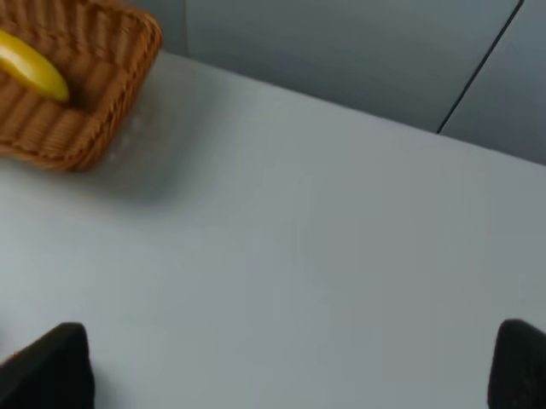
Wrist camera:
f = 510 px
line length the spot at x=148, y=372 to the spot at x=26, y=286 (cm): 14.1
depth order the basket vs the spot at x=430, y=47 - farther: spot at x=430, y=47
d(the spot at x=167, y=175, the spot at x=70, y=302) (cm): 15.8
